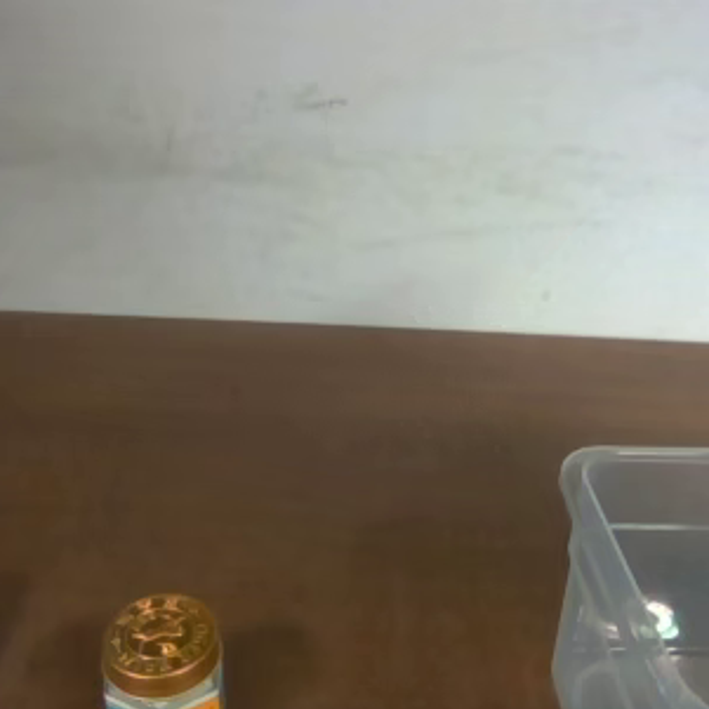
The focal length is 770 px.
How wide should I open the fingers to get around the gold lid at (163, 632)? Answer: roughly 1.5 in
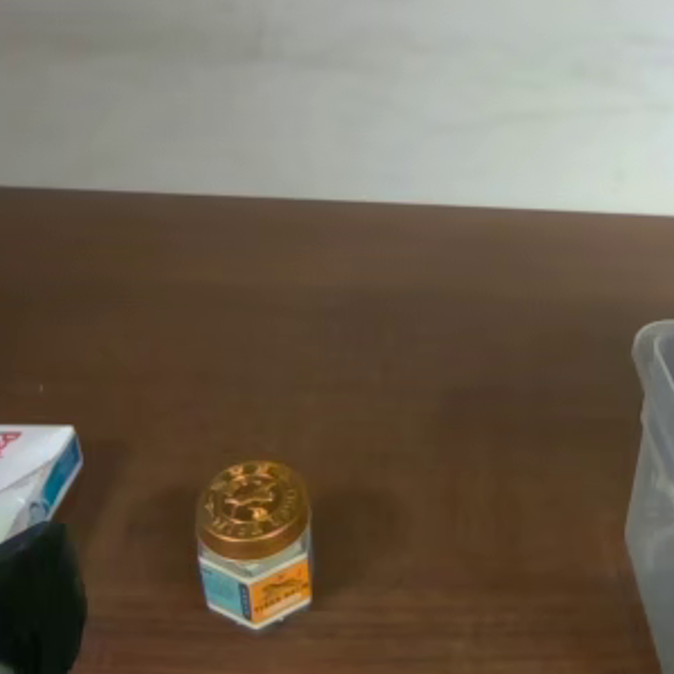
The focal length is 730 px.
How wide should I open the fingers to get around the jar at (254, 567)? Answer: roughly 1.5 in
